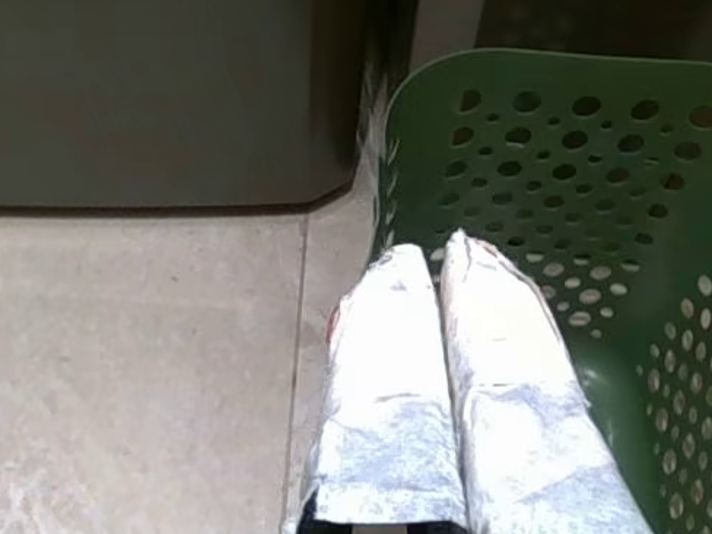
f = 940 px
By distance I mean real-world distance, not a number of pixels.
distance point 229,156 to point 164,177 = 6 centimetres
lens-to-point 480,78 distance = 59 centimetres
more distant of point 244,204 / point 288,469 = point 244,204
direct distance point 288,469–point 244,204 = 25 centimetres
